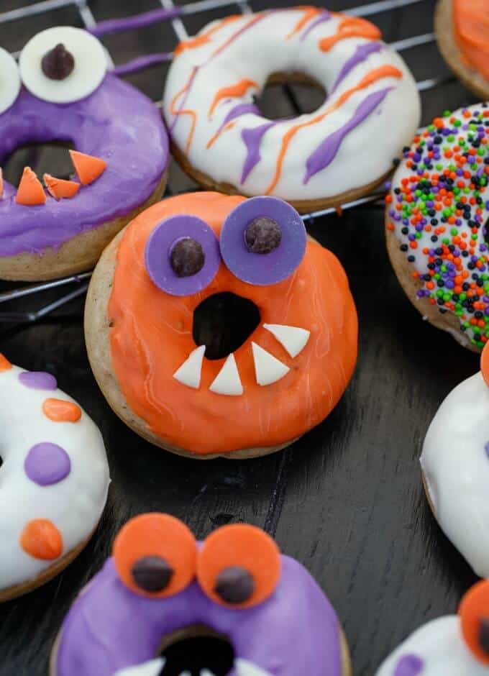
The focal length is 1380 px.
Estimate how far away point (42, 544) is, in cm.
39.8
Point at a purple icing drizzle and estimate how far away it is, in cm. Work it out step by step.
Pixel: (341, 134)
Edge pixels: (303, 183), (387, 87)
Size in pixels = sqrt((387 - 303)^2 + (183 - 87)^2) = 128 px
Actual size: about 4.2 cm
Depth = focal length * actual size / size in pixels = 1380 * 4.2 / 128 = 45.3 cm
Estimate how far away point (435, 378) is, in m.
0.46
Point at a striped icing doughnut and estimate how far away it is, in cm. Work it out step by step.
Pixel: (299, 141)
Edge pixels: (163, 102), (418, 111)
Size in pixels = sqrt((418 - 163)^2 + (111 - 102)^2) = 255 px
Actual size: about 8.6 cm
Depth = focal length * actual size / size in pixels = 1380 * 8.6 / 255 = 46.5 cm
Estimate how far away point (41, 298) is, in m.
0.48
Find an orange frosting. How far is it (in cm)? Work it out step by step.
Pixel: (172, 343)
Edge pixels: (108, 308), (347, 380)
Size in pixels = sqrt((347 - 108)^2 + (380 - 308)^2) = 250 px
Actual size: about 7.7 cm
Depth = focal length * actual size / size in pixels = 1380 * 7.7 / 250 = 42.5 cm
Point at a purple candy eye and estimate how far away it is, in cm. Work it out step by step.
Pixel: (263, 241)
Edge pixels: (247, 282), (280, 199)
Size in pixels = sqrt((280 - 247)^2 + (282 - 199)^2) = 89 px
Actual size: about 2.7 cm
Depth = focal length * actual size / size in pixels = 1380 * 2.7 / 89 = 41.9 cm
